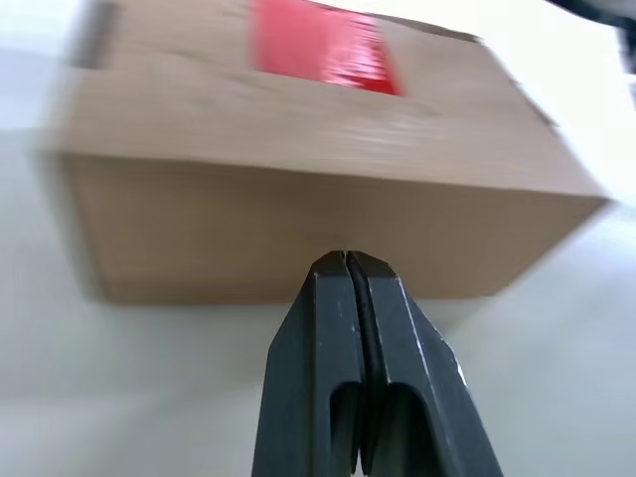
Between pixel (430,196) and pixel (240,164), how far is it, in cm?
Estimated: 4.5 cm.
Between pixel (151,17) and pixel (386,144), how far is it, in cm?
Estimated: 7.3 cm.
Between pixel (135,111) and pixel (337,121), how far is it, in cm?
Estimated: 4.5 cm.
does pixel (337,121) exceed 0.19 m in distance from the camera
No.
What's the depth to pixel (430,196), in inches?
It's roughly 3.7 in from the lens.
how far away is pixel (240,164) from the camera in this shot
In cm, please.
7.7 cm from the camera.
